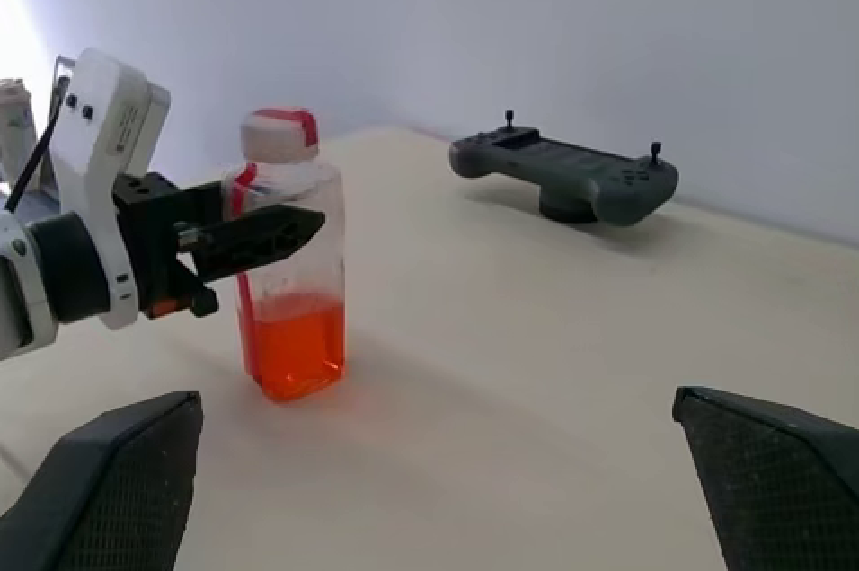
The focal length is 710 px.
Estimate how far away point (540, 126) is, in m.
0.72
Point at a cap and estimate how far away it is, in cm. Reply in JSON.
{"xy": [279, 135], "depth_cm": 33.2}
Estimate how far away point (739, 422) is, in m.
0.09
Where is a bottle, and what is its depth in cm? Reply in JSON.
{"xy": [292, 300], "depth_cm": 37.2}
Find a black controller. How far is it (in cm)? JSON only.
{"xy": [586, 184], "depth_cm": 55.2}
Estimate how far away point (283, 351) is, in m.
0.38
